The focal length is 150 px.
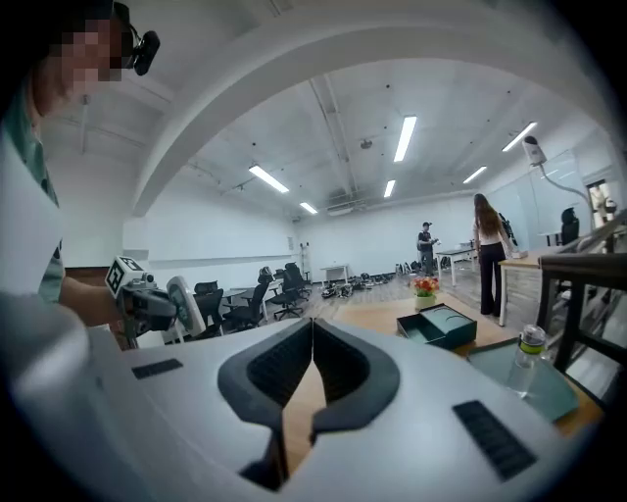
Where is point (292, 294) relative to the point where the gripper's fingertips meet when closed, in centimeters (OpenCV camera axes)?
(-43.9, 90.1, 286.1)

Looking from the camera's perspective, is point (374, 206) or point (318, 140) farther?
point (374, 206)

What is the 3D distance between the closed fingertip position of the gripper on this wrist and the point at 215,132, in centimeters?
132.6

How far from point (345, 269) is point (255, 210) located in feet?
12.368

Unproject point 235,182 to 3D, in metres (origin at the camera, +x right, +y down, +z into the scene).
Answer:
(-1.974, -1.656, 3.302)

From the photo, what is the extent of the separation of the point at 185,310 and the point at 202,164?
345.1 cm

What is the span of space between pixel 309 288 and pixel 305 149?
15.055 feet

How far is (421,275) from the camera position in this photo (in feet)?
14.149

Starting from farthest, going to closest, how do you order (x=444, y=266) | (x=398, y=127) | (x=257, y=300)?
1. (x=444, y=266)
2. (x=398, y=127)
3. (x=257, y=300)

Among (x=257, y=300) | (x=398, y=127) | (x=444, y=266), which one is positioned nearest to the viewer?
(x=257, y=300)

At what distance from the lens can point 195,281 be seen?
2435 mm

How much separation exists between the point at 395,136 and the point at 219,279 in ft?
17.277

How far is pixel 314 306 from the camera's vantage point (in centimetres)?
344.4

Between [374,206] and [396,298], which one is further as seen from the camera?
[374,206]

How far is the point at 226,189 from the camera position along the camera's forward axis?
126.79 inches

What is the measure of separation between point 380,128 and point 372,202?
3033 millimetres

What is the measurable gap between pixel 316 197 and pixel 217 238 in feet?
11.981

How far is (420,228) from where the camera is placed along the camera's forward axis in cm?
496.6

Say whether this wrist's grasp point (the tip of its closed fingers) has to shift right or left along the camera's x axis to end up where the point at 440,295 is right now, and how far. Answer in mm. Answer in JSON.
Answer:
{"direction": "right", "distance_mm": 899}

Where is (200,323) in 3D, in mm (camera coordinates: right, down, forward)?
(-201, 132, 207)

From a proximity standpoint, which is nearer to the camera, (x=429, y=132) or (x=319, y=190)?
(x=429, y=132)

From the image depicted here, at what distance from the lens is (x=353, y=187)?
504.1cm

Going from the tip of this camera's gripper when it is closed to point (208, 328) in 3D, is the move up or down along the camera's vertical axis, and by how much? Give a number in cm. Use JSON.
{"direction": "down", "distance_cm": 109.4}

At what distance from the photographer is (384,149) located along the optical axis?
10.549ft

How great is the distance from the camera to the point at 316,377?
41.3 centimetres

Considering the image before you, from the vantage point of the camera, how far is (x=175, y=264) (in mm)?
2123

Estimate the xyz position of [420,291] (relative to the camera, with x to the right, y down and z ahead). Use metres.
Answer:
(0.627, 0.254, 0.742)
